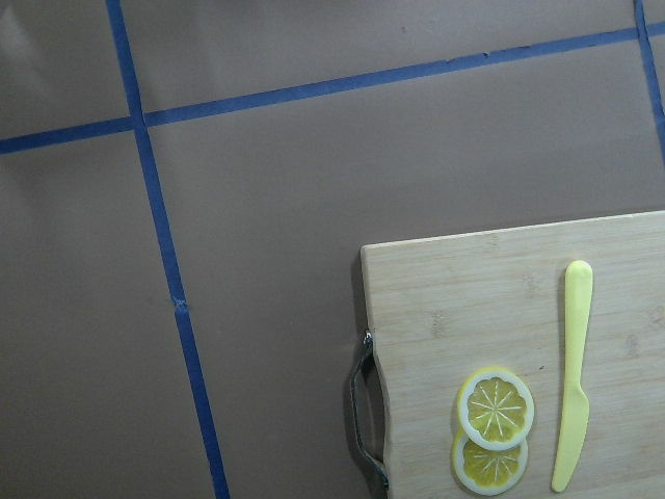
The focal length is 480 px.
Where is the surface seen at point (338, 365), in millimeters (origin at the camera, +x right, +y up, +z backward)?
(4, -86, -368)

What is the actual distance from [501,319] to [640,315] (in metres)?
0.11

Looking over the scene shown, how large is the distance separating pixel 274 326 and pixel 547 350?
20.7cm

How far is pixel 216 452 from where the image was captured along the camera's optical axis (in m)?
0.36

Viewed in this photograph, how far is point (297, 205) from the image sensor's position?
0.36 meters

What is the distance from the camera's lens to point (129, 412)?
35.2 cm

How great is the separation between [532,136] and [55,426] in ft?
1.38

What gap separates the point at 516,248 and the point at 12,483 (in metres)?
0.41

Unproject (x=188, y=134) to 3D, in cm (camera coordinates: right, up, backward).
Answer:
(-10.6, 8.7, -35.6)

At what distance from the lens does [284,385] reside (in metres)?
0.36

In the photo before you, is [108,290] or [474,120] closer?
[108,290]

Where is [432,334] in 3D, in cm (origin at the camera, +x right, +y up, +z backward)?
(7.4, -6.1, -35.9)

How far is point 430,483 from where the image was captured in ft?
1.18

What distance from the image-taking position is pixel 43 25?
34.6cm

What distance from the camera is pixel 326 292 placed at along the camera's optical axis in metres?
0.37

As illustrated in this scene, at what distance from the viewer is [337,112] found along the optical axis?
1.207ft

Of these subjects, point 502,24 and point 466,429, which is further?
point 502,24

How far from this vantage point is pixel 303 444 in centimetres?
36.5

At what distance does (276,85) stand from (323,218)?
0.347 ft

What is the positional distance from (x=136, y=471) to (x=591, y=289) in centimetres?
36.6
